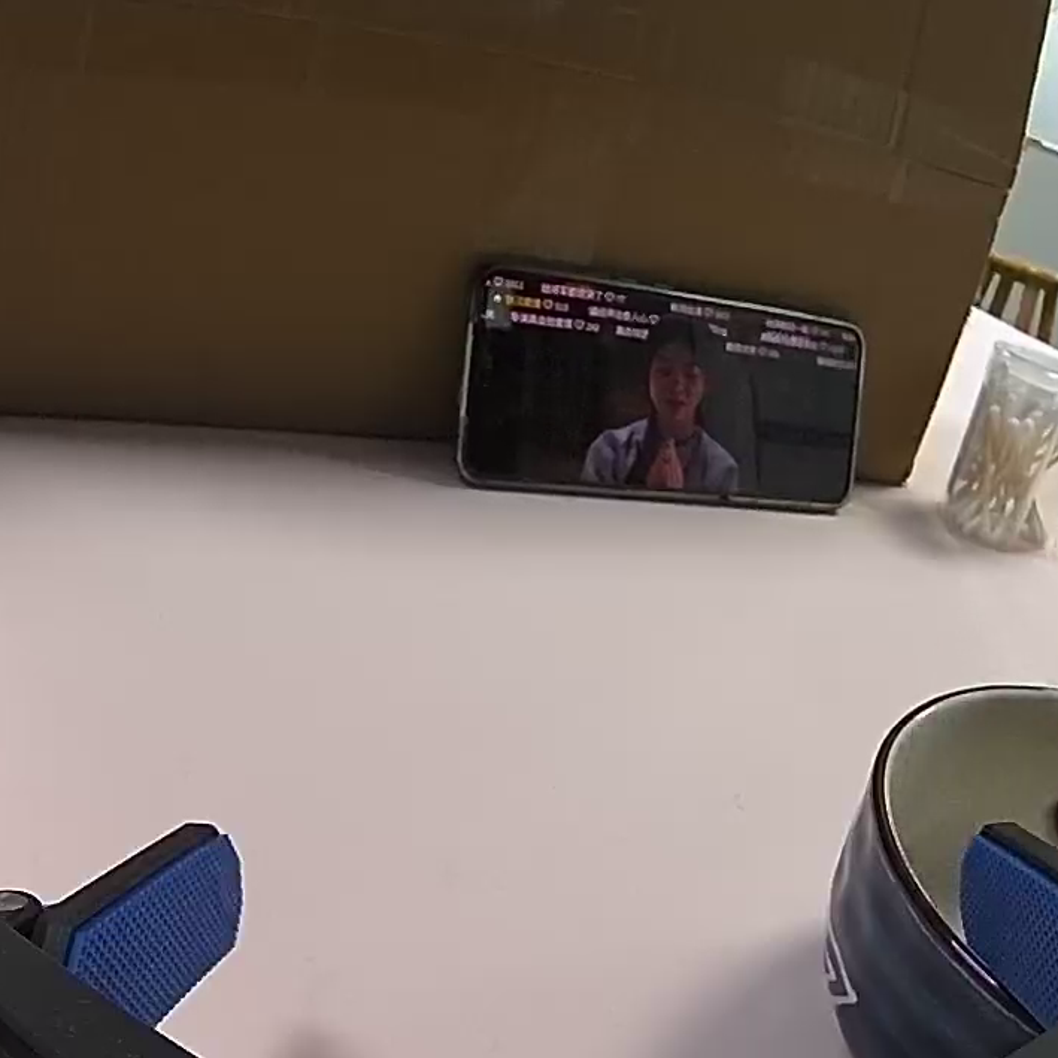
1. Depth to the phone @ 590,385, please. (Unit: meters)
That's 0.357 meters.
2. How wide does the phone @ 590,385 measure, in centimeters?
Approximately 6.9 centimeters.
